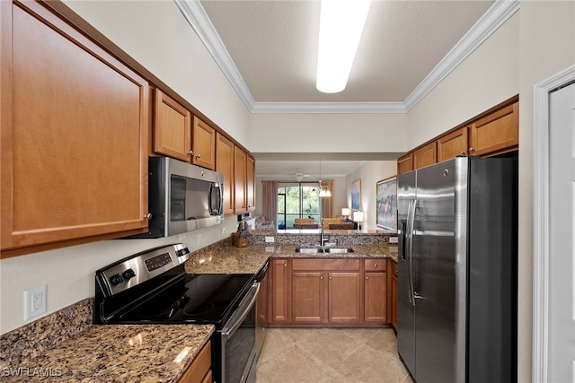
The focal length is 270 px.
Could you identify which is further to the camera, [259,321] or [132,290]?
[259,321]

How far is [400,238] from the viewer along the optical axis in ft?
7.52

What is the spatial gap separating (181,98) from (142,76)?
32 cm

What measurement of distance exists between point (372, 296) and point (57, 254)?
289 cm

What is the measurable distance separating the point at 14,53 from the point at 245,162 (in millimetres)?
2616

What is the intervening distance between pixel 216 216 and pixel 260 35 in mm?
1388

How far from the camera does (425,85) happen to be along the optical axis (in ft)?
8.95

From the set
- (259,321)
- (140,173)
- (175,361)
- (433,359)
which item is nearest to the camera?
(175,361)

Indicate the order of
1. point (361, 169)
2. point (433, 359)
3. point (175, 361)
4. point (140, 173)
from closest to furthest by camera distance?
point (175, 361), point (140, 173), point (433, 359), point (361, 169)

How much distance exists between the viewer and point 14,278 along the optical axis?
3.08 feet

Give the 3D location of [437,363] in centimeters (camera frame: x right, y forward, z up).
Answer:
(97, 174, -112)

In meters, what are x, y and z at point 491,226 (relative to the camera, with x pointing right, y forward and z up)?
(1.17, 1.54, -0.20)

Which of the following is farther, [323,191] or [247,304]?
[323,191]

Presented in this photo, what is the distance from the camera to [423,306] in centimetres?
191

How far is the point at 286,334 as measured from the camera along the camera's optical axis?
2953 mm

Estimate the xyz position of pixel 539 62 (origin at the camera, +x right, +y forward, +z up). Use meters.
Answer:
(1.18, 1.26, 0.61)

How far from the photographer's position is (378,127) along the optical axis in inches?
132

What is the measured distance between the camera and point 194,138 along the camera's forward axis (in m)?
1.82

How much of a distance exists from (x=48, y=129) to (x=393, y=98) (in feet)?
10.5

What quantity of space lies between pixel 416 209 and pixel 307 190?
29.3 ft

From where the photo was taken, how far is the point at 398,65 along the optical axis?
2416mm

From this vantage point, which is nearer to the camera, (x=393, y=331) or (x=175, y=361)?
(x=175, y=361)

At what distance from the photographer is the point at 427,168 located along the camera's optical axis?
1882 millimetres
